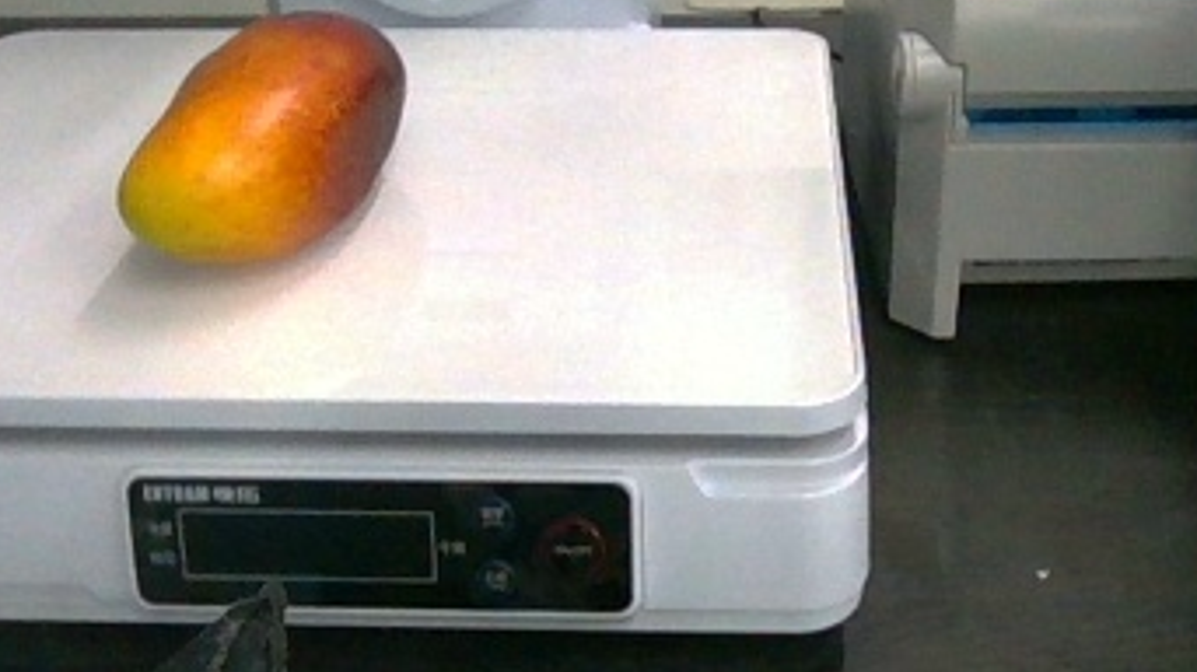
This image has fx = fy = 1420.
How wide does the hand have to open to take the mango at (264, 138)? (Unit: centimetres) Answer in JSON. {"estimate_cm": 6.0}
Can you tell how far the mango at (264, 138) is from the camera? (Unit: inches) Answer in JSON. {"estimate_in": 15.6}
